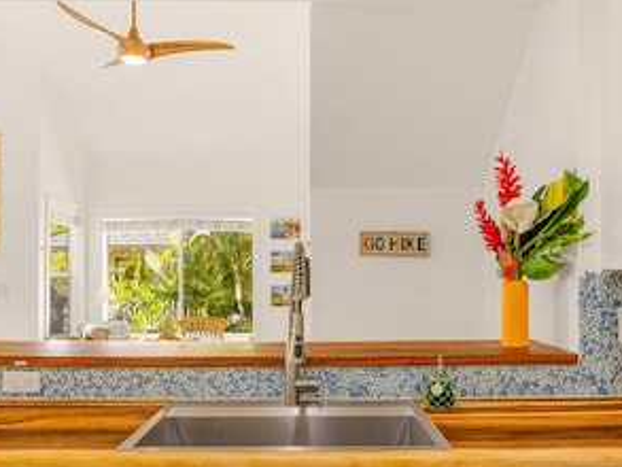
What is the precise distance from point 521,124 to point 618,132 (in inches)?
33.8

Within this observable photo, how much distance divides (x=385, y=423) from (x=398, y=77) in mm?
1695

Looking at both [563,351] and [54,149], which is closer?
[563,351]

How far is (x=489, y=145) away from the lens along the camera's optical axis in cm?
356

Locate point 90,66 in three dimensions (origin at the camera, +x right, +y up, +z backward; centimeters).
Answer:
(-214, 161, -732)

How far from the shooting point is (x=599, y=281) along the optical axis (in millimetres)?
2385

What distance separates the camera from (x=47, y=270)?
728 centimetres

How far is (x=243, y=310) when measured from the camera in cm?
854

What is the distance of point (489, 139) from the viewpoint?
3523 mm

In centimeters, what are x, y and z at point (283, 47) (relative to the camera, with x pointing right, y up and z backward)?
(-25, 172, -697)

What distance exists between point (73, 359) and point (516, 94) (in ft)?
6.95

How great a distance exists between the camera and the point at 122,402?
234 cm

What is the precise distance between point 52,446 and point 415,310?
2514mm

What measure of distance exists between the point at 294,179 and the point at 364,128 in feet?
16.1

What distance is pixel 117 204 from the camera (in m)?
8.39

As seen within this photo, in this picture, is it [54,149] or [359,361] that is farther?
[54,149]

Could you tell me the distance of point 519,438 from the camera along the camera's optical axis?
1.83m

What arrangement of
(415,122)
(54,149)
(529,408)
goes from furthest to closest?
(54,149), (415,122), (529,408)

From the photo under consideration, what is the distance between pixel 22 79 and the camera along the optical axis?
23.2 feet

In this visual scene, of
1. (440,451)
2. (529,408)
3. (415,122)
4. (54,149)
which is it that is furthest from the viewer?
(54,149)

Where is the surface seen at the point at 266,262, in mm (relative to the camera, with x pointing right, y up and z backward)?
(-504, -339, -8386)

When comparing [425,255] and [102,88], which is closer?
[425,255]

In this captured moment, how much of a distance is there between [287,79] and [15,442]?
6011 millimetres
